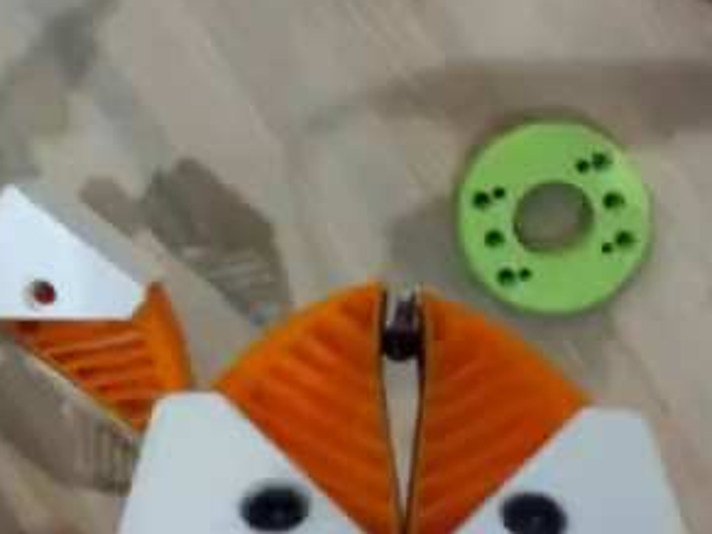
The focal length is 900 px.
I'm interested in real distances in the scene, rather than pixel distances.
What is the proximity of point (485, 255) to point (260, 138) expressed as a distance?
0.12m

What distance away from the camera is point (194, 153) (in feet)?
1.45

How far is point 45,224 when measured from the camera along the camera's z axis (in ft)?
0.91

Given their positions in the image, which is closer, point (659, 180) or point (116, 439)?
point (659, 180)

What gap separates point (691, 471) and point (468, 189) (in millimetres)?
188

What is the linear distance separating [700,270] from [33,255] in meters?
0.31

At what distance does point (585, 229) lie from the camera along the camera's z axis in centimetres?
42.2

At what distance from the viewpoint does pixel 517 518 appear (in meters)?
0.13

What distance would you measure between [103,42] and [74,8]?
0.02 m

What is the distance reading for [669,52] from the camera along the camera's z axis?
412 millimetres

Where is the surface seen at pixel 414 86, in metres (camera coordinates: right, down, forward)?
(0.028, -0.086, 0.426)

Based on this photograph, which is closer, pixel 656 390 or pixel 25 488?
pixel 656 390

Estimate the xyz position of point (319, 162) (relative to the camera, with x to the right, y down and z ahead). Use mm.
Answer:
(-18, -51, 437)

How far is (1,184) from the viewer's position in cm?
45.4

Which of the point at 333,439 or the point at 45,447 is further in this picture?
the point at 45,447

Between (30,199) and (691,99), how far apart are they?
0.30 m

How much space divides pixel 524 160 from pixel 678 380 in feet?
0.46

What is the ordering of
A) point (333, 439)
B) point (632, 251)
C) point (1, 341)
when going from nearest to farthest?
point (333, 439) → point (632, 251) → point (1, 341)

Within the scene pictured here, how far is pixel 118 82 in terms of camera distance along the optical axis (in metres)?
0.44

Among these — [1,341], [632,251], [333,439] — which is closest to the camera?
[333,439]

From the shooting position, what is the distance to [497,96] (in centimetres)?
42.3

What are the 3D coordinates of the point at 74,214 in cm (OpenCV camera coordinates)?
(-9.1, -1.7, 29.2)

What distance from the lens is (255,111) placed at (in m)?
0.43
